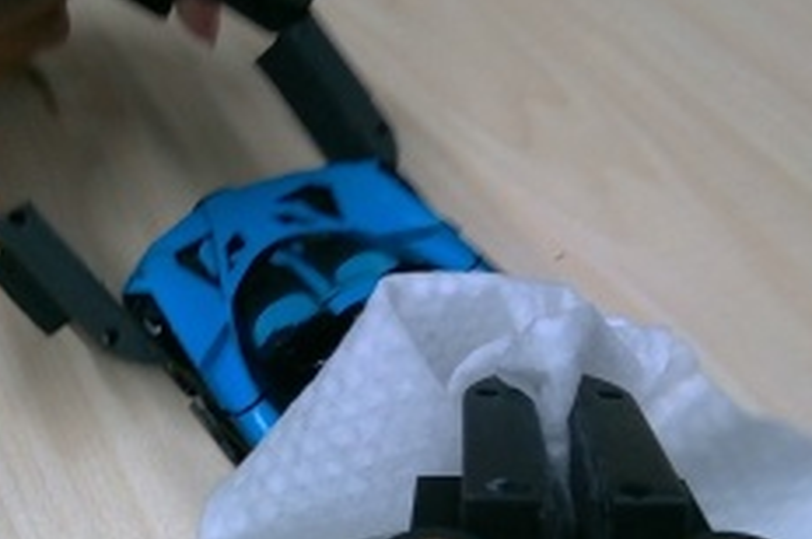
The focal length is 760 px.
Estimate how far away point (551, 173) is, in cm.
20.8
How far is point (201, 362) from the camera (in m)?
0.144
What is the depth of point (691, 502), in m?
0.071
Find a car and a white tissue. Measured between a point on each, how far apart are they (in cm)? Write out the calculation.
Car: pixel (250, 285), depth ≈ 15.6 cm
White tissue: pixel (313, 502), depth ≈ 9.3 cm
Difference across the image ≈ 4.3 cm
Depth difference = 15.6 - 9.3 = 6.3 cm
Distance = sqrt(difference across the image^2 + depth difference^2) = sqrt(4.3^2 + 6.3^2) = 7.6 cm
